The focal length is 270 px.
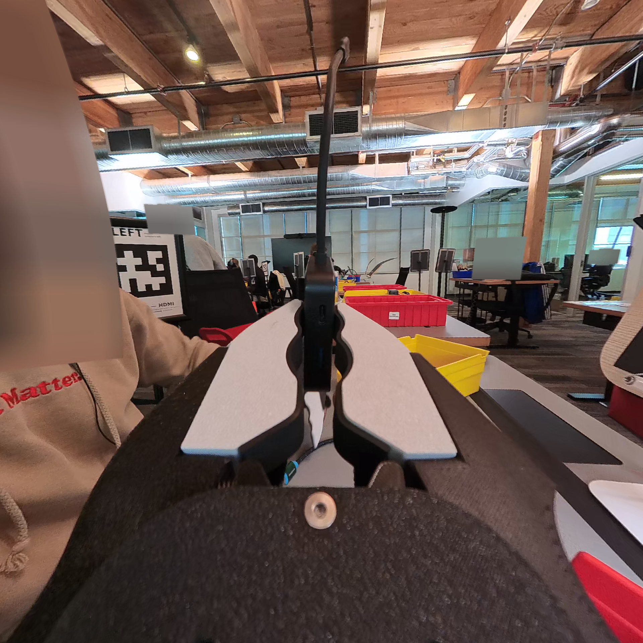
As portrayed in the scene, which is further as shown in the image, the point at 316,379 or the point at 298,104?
the point at 298,104

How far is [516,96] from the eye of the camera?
11.591 ft

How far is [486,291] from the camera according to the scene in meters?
3.507

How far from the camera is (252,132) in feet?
11.433

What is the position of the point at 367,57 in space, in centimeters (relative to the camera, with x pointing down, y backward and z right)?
(-265.7, -271.8, 46.4)

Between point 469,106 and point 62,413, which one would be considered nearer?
point 62,413

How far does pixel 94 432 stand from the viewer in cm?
32.6

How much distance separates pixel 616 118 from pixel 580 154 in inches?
40.83

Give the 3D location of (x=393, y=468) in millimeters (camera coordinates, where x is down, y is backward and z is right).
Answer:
(32, -60, 16)

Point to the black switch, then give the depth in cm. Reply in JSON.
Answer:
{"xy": [318, 313], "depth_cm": 11.5}

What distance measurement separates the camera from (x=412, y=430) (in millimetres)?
68

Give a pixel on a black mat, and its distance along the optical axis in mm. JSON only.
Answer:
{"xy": [543, 424], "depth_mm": 517}

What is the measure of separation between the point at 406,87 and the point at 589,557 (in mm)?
4975

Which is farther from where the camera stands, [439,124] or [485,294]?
[485,294]

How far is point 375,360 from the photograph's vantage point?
0.297 feet

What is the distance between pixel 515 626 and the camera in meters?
0.038

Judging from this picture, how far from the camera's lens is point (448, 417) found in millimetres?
72

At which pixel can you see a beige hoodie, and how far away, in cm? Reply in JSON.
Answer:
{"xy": [69, 435], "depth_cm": 30.1}

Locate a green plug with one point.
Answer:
[291,470]

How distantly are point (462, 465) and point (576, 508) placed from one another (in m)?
0.450

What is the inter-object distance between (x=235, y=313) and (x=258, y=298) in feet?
11.832
